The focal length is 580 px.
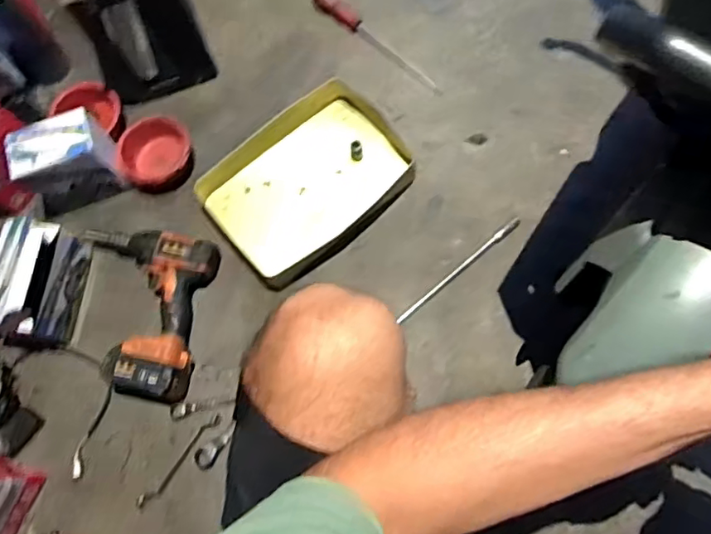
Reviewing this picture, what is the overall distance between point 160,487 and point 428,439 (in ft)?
2.084

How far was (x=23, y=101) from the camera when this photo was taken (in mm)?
1033

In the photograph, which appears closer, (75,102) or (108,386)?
(108,386)

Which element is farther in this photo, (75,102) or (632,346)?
(75,102)

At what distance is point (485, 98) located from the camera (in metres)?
0.999

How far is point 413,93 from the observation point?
3.315 ft

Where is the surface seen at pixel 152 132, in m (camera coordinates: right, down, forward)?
(-0.350, -0.232, 0.999)

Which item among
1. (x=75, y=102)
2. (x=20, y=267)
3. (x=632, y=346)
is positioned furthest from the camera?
(x=75, y=102)

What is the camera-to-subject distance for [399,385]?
466 millimetres

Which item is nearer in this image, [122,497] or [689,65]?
[689,65]

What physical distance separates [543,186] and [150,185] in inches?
26.09

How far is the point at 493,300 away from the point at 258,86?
0.566 metres

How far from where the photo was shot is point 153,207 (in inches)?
39.76

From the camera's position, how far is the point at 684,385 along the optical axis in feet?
1.097

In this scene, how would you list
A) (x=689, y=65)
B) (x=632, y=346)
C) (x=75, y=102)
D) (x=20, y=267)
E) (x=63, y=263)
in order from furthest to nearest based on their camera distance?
(x=75, y=102) → (x=63, y=263) → (x=20, y=267) → (x=632, y=346) → (x=689, y=65)

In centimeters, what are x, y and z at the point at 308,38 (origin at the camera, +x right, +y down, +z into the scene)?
(-8.7, -42.6, 108.0)

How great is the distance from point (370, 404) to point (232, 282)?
1.709ft

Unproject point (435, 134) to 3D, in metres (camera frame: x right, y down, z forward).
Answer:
(0.135, -0.223, 0.976)

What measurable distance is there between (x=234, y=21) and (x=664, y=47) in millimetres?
908

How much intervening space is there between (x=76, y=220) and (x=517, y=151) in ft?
2.435

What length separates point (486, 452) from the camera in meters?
0.343

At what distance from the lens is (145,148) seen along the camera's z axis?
99.7cm

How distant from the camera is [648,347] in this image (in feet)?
1.469
